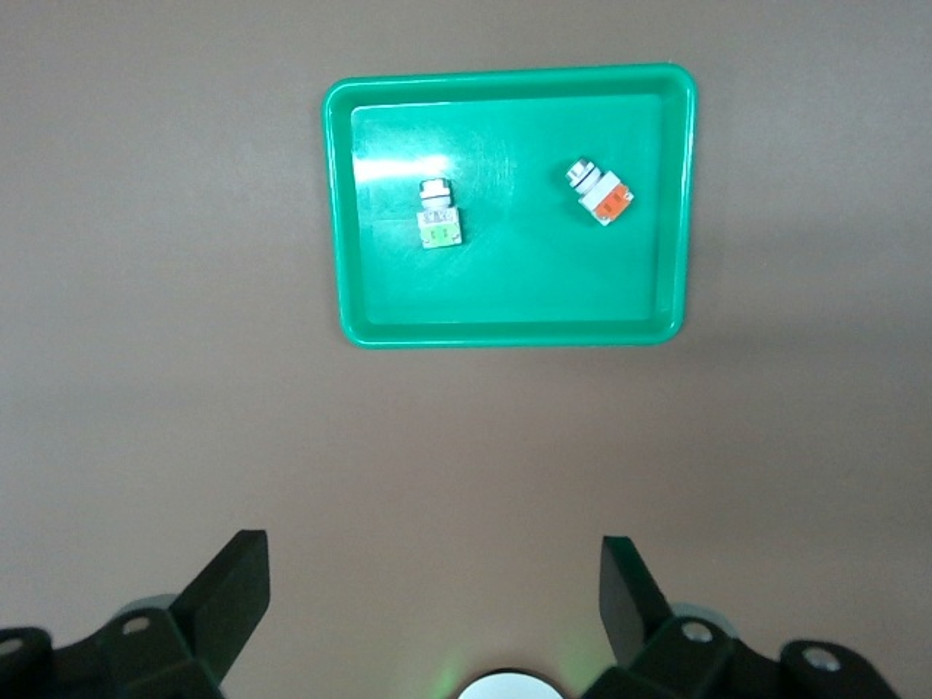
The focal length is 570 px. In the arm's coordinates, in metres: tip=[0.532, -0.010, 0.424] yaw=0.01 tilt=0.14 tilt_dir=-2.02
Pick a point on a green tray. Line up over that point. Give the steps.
Green tray: pixel (539, 275)
Spot straight below the gripper: (485, 330)
Offset right in the image ≈ 0.055 m
Offset up in the image ≈ 0.053 m
Image right, in the arm's axes = (cos(yaw), sin(yaw)) = (cos(0.01), sin(0.01)) = (1.000, 0.010)
Image up, in the arm's axes = (-sin(yaw), cos(yaw)) = (-0.010, 1.000)
Move = offset right · image right + offset up · image up = 0.055 · (1.000, 0.010) + 0.053 · (-0.010, 1.000) = (0.054, 0.054) m
Goal = tip + move = (0.532, -0.010) + (0.054, 0.054) = (0.586, 0.044) m
Length of the move = √(0.054² + 0.054²) = 0.076 m
Lined up to begin with (within 0.02 m)? 0.076 ≥ 0.02, so no
